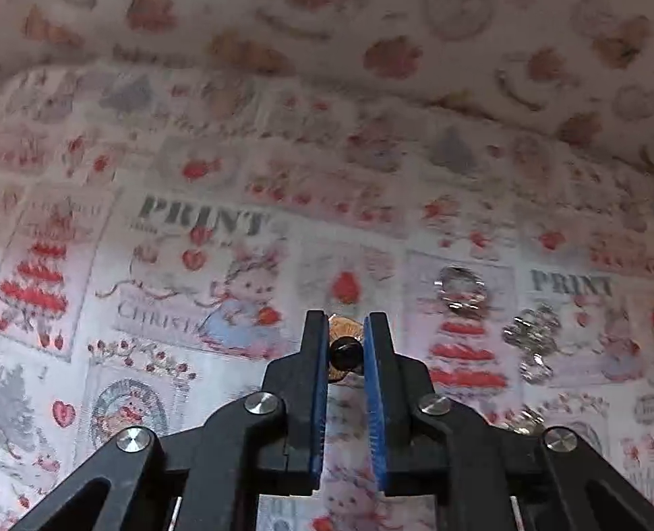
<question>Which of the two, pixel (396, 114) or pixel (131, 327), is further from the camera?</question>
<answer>Pixel (396, 114), I'd say.</answer>
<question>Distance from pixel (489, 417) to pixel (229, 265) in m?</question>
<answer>Close to 0.115 m.</answer>
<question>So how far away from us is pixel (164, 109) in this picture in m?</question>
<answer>Pixel (164, 109) sits about 0.185 m away.</answer>
